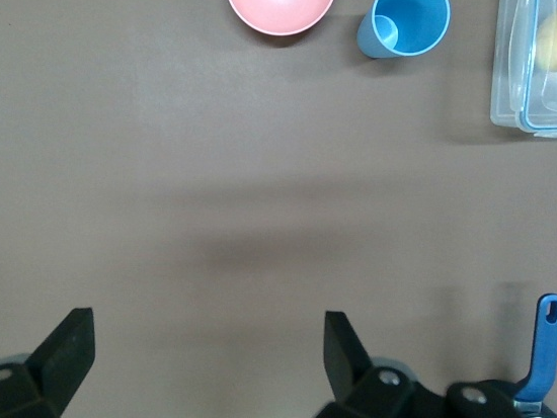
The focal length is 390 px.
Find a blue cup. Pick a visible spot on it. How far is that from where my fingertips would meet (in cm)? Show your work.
Where the fingertips would meet: pixel (212, 319), depth ≈ 16.4 cm
Blue cup: pixel (405, 22), depth ≈ 48.9 cm
Forward = object depth - fingertip depth = 48.9 - 16.4 = 32.5 cm
Right of the fingertips ≈ 22.1 cm
Down from the fingertips ≈ -25.3 cm
Total distance = √(forward² + right² + down²) = √(32.5² + 22.1² + (-25.3)²) = 46.7 cm
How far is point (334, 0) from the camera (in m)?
0.514
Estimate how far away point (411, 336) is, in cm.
57.7
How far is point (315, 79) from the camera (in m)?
0.528
